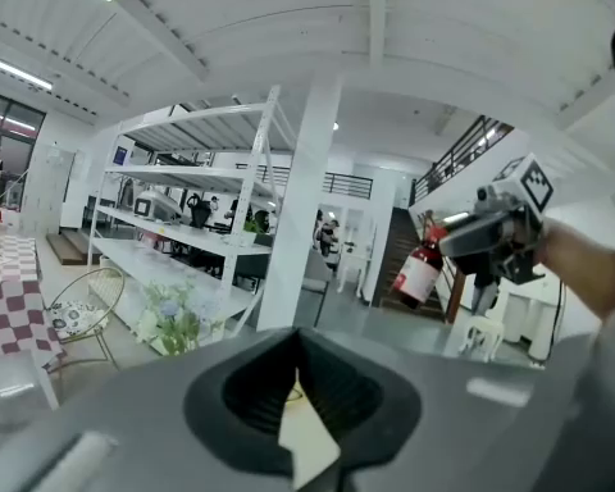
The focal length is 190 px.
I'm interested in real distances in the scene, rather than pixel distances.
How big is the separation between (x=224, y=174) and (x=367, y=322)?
7.831ft

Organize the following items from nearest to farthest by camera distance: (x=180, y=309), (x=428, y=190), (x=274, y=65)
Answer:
1. (x=180, y=309)
2. (x=274, y=65)
3. (x=428, y=190)

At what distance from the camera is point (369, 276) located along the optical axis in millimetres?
3323

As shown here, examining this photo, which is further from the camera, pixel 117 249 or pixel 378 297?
pixel 378 297

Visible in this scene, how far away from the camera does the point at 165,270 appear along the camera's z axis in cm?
143.1

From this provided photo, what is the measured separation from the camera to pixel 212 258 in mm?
2126

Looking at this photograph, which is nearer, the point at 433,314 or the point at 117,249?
the point at 117,249

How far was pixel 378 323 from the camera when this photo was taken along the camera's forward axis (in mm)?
2456

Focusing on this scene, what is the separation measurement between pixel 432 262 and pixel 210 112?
143.0cm

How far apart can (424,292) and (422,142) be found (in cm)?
782.1

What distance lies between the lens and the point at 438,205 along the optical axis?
427.8 cm

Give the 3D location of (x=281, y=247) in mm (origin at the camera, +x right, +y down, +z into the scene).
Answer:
(-186, 15, 1366)

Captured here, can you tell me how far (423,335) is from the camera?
2279mm

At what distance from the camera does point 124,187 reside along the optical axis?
364.7cm

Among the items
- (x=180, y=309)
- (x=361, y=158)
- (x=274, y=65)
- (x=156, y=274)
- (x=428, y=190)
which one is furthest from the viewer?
(x=361, y=158)

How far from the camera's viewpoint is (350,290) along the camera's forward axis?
12.934 feet

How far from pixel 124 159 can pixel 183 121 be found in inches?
179.76

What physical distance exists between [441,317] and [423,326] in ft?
2.430

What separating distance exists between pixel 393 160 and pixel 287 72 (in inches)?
267.29

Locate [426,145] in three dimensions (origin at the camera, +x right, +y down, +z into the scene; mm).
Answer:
(4299, -3511, 5856)

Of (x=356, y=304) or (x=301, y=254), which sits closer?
(x=301, y=254)

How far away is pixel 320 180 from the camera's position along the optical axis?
1398 millimetres

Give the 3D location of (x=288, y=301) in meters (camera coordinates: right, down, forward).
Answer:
(-0.136, 0.420, 1.422)
